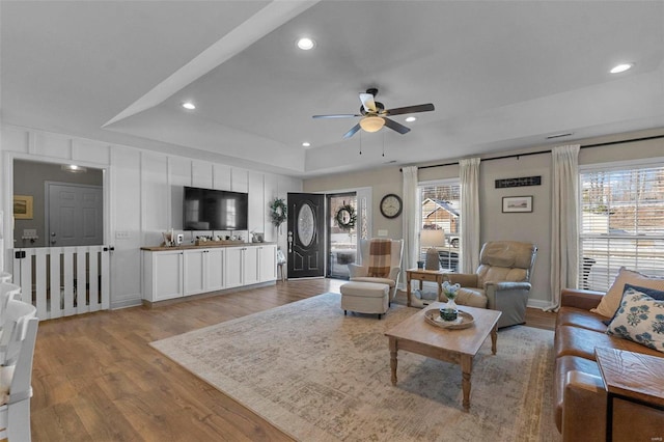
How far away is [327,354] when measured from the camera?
2881 millimetres

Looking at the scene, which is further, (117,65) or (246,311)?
(246,311)

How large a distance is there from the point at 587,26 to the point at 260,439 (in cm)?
370

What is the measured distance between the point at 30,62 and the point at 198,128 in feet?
7.72

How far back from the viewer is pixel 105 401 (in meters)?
2.13

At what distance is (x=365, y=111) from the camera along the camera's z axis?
3.13 meters

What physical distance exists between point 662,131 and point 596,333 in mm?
3313

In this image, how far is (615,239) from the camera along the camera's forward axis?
159 inches

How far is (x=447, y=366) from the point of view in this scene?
2.63 metres

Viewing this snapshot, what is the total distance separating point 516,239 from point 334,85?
3765 millimetres

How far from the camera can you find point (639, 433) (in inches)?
44.3

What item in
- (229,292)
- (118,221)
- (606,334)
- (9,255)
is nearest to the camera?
(606,334)

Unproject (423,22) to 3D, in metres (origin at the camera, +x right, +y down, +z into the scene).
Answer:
(0.68, -1.48, 2.16)

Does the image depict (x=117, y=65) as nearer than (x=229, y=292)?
Yes

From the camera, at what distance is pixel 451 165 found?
17.6 feet

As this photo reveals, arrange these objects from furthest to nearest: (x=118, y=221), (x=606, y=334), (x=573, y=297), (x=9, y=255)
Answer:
(x=118, y=221) → (x=9, y=255) → (x=573, y=297) → (x=606, y=334)

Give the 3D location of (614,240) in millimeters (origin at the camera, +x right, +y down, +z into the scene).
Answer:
(3951, 268, 4051)

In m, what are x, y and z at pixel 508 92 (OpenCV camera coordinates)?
(2.03, -1.47, 3.32)

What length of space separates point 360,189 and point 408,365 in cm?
444

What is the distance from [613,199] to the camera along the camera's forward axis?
4.07 metres

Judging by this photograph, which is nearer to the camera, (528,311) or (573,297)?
(573,297)

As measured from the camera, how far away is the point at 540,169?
4.51 metres

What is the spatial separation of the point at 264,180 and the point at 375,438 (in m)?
5.78
